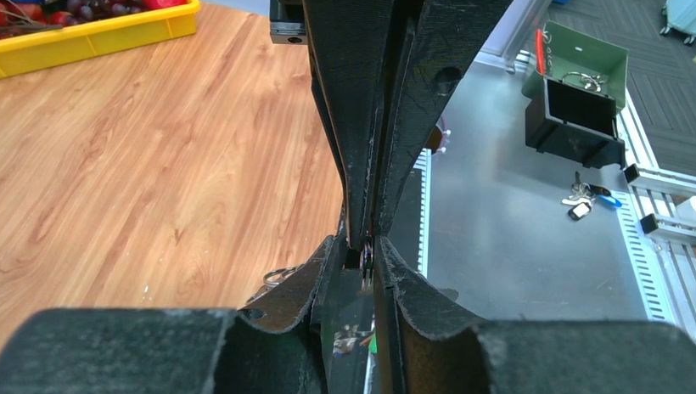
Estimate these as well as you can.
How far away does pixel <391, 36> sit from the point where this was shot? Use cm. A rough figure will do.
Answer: 10 centimeters
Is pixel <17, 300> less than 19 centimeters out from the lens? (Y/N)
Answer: N
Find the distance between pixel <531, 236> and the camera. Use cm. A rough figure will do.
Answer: 57 centimeters
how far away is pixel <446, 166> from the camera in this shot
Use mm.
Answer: 614 millimeters
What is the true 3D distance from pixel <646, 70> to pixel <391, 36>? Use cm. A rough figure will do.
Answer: 316 centimeters
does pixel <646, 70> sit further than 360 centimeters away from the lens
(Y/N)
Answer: N
